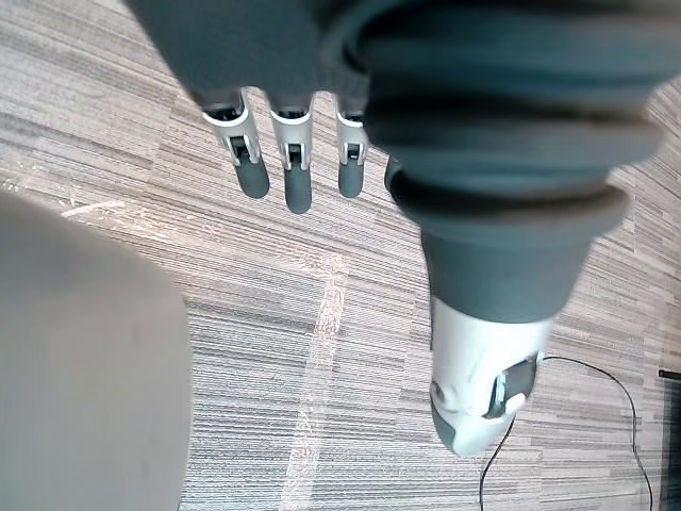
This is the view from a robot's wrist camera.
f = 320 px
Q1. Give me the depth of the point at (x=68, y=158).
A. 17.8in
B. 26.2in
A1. A

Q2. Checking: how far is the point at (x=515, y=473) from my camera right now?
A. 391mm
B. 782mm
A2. B

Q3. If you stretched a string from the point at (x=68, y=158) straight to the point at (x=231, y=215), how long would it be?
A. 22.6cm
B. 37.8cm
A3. A

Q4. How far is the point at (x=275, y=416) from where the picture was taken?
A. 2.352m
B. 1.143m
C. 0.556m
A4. C

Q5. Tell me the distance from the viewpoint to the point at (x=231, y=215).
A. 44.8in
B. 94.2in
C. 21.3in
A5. C

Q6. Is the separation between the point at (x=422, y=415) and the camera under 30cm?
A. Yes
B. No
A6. B

